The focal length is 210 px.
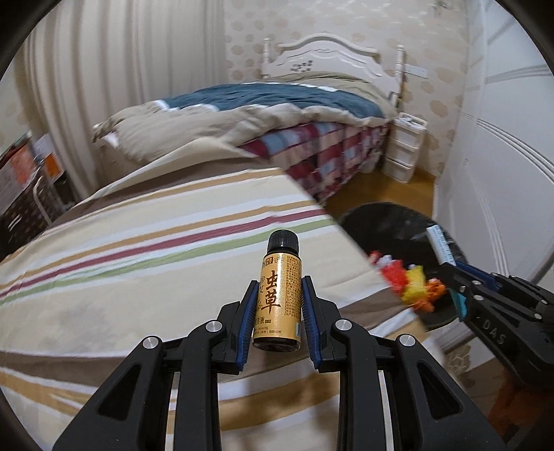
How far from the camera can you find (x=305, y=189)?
0.72 metres

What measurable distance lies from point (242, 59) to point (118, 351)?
284.0 centimetres

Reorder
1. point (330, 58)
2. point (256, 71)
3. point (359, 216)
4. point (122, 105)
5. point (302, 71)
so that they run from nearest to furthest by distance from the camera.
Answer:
1. point (359, 216)
2. point (122, 105)
3. point (330, 58)
4. point (302, 71)
5. point (256, 71)

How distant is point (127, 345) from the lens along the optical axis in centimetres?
12.4

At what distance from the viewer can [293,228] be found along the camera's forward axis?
225 mm

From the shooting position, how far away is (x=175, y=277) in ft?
0.58

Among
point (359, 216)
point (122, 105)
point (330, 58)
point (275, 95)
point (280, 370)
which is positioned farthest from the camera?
point (330, 58)

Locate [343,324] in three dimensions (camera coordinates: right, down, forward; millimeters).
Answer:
(26, 36, 75)

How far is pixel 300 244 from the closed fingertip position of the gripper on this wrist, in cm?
8.5

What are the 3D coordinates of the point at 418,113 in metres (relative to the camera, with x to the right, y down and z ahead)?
(1.285, -1.096, 1.405)

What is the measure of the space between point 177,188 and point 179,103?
0.83m

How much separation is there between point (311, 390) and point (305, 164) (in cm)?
63.7

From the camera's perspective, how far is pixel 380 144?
144.9 cm

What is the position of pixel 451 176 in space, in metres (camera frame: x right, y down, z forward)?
(1.213, -0.394, 1.077)

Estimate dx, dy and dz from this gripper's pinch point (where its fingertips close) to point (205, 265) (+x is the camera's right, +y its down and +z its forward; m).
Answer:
(-0.067, -0.005, 0.058)

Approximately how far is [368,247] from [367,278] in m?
0.25

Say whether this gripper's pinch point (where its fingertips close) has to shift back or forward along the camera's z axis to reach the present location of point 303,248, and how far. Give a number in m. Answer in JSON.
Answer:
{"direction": "forward", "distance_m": 0.073}

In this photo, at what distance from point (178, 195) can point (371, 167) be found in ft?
5.56

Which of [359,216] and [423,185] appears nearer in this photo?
[359,216]

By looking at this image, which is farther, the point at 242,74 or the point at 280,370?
the point at 242,74

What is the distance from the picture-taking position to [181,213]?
0.797ft

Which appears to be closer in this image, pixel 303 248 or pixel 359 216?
pixel 303 248

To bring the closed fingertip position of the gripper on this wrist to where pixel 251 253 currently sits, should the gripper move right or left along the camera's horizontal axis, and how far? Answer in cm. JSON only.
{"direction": "left", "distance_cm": 2.5}

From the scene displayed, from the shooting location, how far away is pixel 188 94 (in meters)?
1.03

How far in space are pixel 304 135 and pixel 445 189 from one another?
4.186 ft

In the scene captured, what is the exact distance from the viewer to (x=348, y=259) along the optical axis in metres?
0.19

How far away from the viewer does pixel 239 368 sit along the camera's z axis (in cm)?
6.4
